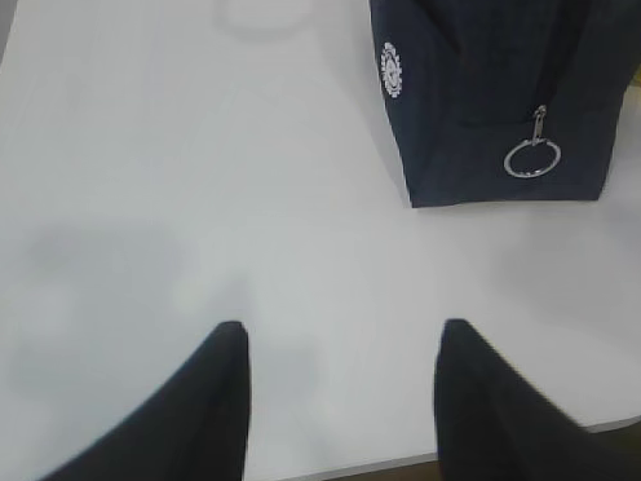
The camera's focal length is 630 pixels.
To get the tool pointing straight at the small white logo at pixel (390, 62), which way do I go and by how much?
[a] 3.3 centimetres left; 1.1 centimetres up
[b] 3.3 centimetres right; 1.1 centimetres up
[b]
i need the depth for the bag at pixel (520, 17)
[a] 29.5 centimetres
[b] 12.3 centimetres
[c] 7.9 centimetres
[d] 19.0 centimetres
[a]
find the forward offset of the small white logo at pixel (390, 62) from the fingertips along the gripper's pointing direction
[a] 64.0 centimetres
[b] 134.0 centimetres
[c] 30.5 centimetres
[c]
What's the left-right and up-down distance between where the gripper is pointing and the bag at pixel (520, 17)?
[a] 8.4 centimetres right; 4.7 centimetres up
[b] 8.4 centimetres left; 4.7 centimetres up
[c] 8.4 centimetres right; 4.7 centimetres down
[d] 8.4 centimetres left; 4.7 centimetres down
[a]
